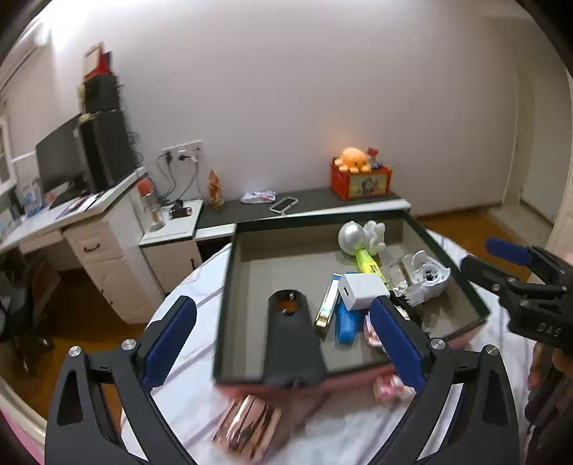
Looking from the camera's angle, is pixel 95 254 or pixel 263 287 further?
pixel 95 254

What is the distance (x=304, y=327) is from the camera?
18.0 centimetres

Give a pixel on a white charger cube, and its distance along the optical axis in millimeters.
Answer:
[362, 292], 213 millimeters

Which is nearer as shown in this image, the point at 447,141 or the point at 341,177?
the point at 341,177

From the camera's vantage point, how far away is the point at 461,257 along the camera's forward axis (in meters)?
0.282

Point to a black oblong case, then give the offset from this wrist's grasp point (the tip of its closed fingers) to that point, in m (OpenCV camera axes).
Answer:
(294,336), offset (0.011, 0.049, 0.038)

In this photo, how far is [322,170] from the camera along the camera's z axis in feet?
4.204

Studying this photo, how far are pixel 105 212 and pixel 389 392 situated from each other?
0.993 meters

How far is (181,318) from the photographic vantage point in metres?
0.088

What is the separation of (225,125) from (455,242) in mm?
1850

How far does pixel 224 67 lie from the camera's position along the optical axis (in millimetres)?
865

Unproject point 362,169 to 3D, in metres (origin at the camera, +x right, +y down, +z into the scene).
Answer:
(0.436, -0.352, 1.084)

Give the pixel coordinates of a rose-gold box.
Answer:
(247,426)

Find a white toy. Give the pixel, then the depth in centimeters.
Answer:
[353, 236], 29.9 centimeters

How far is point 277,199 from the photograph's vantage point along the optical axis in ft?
4.010

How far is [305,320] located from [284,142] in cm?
113.4

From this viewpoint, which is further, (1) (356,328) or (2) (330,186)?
(2) (330,186)

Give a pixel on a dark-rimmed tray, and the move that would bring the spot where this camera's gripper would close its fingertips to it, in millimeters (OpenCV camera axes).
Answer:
(229, 286), offset (-57, 23, 107)

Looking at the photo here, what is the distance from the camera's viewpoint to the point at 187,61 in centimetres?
79.7

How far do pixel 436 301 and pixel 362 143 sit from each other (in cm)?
123.7

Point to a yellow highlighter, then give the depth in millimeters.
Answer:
(371, 265), 275 millimeters

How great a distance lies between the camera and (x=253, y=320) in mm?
237

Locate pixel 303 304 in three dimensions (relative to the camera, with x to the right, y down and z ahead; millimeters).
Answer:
(23, 71, 218)
